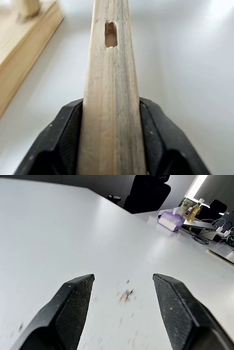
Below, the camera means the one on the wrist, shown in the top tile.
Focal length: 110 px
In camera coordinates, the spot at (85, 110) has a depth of 75 mm.
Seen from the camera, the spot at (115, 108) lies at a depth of 74 mm.
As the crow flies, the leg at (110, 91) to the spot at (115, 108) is 14 mm.
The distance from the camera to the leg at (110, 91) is 79 mm.
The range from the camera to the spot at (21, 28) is 135 mm.
